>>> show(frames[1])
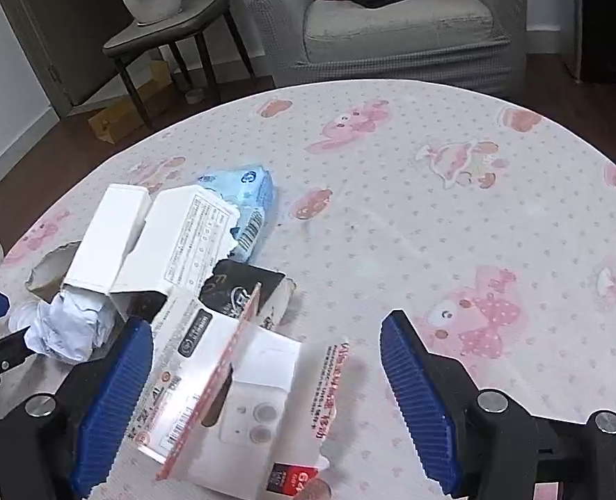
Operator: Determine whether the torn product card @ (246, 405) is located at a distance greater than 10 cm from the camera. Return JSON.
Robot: {"answer": true}
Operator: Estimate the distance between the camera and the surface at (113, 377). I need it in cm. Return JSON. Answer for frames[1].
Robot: {"answer_cm": 8}
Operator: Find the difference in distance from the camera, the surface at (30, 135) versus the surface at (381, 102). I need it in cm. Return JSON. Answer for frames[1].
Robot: {"answer_cm": 161}
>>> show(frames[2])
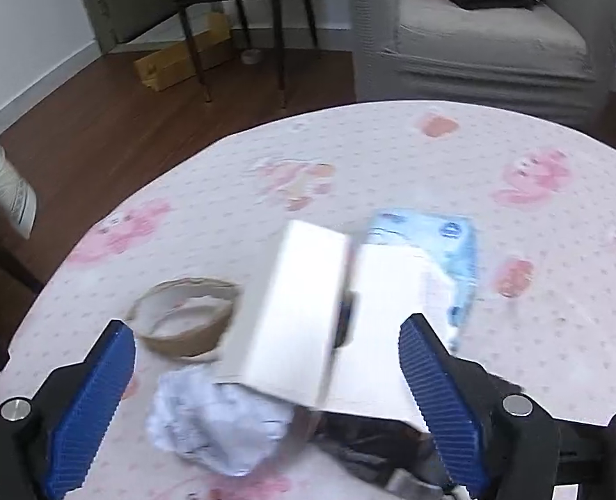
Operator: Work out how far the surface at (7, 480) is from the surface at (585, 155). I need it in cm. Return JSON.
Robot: {"answer_cm": 36}
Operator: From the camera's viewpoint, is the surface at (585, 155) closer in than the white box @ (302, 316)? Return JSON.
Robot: {"answer": false}
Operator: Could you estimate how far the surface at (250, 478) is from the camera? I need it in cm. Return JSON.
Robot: {"answer_cm": 16}
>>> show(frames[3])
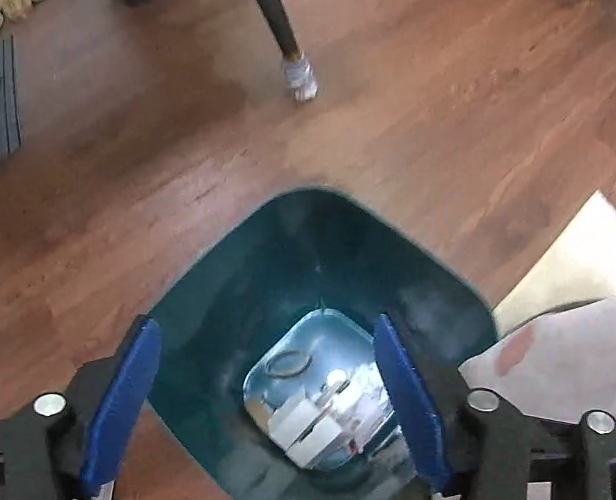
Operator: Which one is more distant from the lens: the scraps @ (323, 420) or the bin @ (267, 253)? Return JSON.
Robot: {"answer": "scraps"}
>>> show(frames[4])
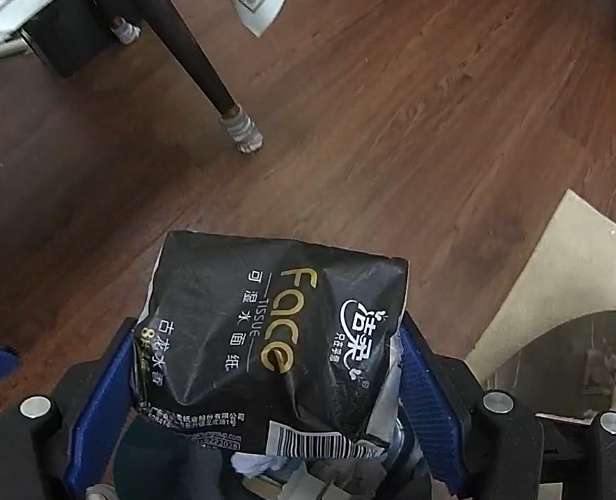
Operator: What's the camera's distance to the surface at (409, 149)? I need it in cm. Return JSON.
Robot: {"answer_cm": 70}
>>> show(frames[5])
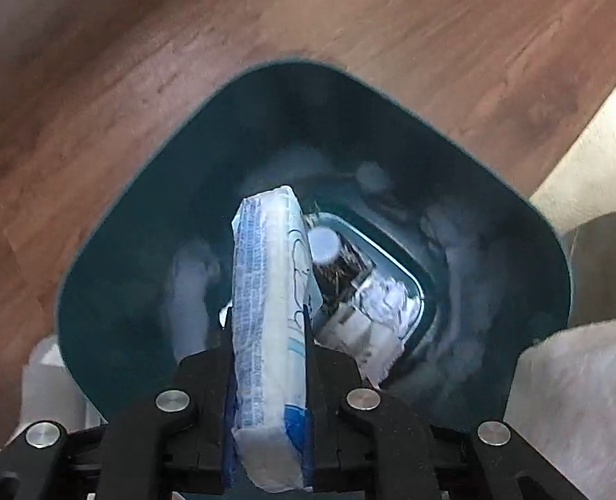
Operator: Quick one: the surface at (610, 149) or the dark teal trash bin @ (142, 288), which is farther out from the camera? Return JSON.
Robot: {"answer": "surface at (610, 149)"}
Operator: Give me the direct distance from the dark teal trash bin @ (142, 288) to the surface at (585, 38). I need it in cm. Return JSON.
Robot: {"answer_cm": 67}
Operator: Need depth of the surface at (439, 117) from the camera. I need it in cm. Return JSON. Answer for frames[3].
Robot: {"answer_cm": 71}
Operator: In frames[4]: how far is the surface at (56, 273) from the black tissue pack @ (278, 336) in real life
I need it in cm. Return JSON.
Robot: {"answer_cm": 72}
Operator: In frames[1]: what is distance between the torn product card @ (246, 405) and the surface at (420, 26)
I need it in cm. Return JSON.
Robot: {"answer_cm": 97}
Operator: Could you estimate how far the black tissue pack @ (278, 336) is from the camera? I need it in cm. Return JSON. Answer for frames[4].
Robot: {"answer_cm": 10}
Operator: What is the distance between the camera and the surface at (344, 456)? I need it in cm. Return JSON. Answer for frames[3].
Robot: {"answer_cm": 50}
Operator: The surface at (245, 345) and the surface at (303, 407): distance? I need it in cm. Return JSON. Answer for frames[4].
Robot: {"answer_cm": 2}
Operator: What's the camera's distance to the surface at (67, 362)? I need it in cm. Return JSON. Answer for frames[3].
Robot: {"answer_cm": 58}
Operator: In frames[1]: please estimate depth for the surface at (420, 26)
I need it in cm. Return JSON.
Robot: {"answer_cm": 88}
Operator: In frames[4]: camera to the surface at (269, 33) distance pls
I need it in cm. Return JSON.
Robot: {"answer_cm": 87}
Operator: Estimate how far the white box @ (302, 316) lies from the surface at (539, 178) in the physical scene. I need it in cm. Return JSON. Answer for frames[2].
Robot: {"answer_cm": 20}
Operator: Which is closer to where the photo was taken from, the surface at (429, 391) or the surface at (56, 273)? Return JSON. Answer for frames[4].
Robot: {"answer": "surface at (429, 391)"}
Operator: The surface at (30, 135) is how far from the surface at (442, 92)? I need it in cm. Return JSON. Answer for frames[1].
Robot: {"answer_cm": 235}
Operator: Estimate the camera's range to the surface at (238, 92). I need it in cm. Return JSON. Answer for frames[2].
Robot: {"answer_cm": 145}
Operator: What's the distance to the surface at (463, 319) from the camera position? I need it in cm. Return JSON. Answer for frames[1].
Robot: {"answer_cm": 19}
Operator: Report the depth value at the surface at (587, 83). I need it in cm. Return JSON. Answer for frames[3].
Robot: {"answer_cm": 73}
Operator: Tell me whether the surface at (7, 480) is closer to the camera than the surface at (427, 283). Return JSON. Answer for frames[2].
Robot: {"answer": true}
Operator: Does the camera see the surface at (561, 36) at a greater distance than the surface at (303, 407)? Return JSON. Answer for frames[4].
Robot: {"answer": true}
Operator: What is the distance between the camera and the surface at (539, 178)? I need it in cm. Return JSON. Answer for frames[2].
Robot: {"answer_cm": 26}
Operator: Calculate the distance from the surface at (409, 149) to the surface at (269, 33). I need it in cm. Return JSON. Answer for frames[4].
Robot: {"answer_cm": 44}
